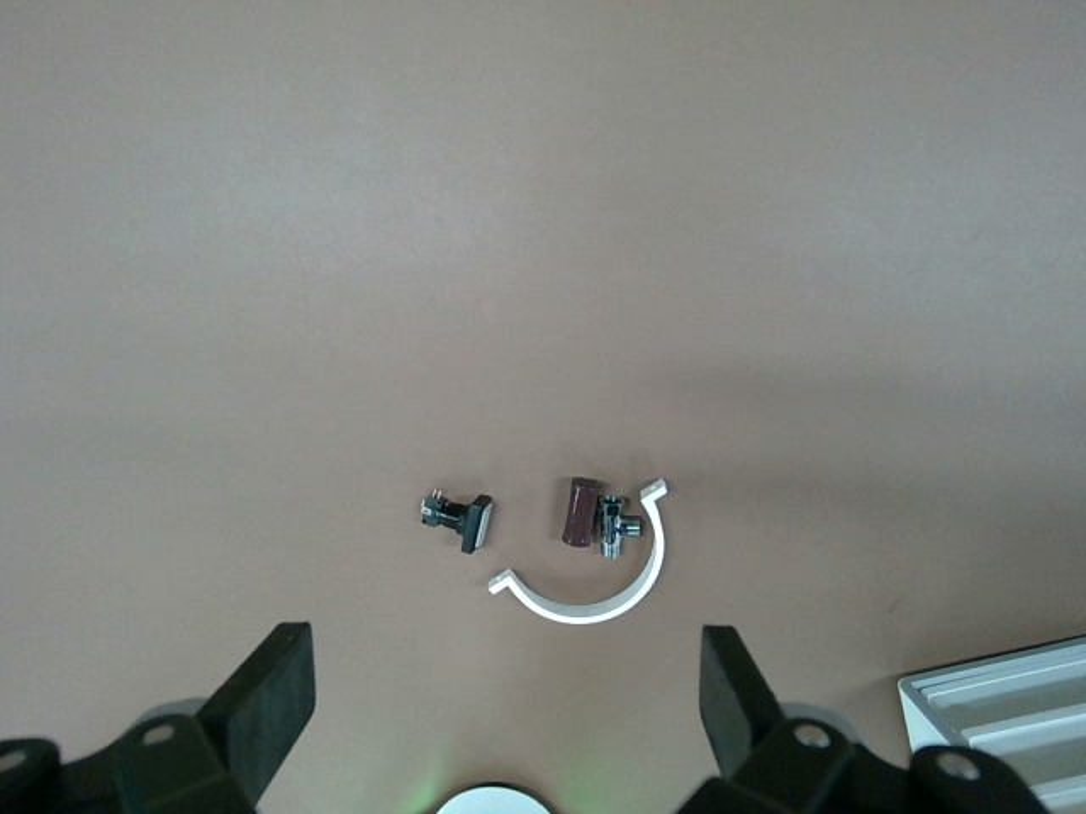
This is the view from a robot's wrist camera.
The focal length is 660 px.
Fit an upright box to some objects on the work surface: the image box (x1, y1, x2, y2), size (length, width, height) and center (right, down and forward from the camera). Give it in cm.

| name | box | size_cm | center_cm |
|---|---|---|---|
| metal pipe fitting | [599, 495, 641, 560] | [5.9, 3.7, 1.9] | [7.3, 11.5, 63.4] |
| white curved plastic handle | [489, 480, 667, 624] | [19.5, 9.8, 2.2] | [5.3, 15.9, 64.2] |

